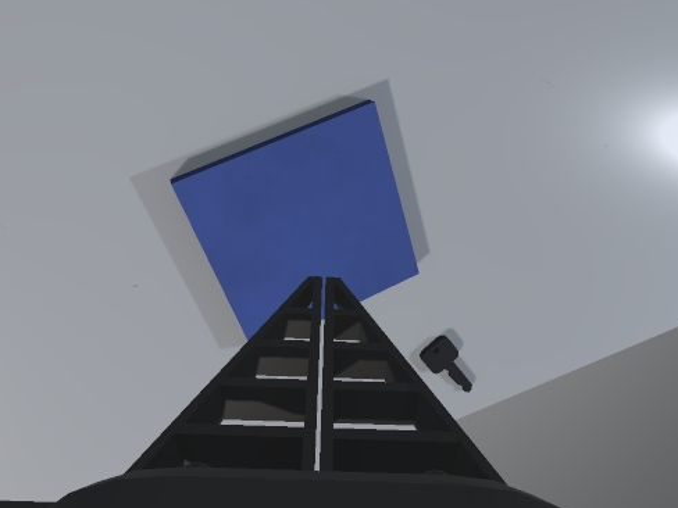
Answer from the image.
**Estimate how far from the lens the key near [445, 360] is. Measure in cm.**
I'd say 29.1 cm.

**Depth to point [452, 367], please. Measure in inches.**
Estimated at 11.7 in.

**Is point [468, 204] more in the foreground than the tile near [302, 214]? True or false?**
false

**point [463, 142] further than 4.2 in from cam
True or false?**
true

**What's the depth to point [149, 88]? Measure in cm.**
Its depth is about 18.6 cm.

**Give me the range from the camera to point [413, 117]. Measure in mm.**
228 mm.

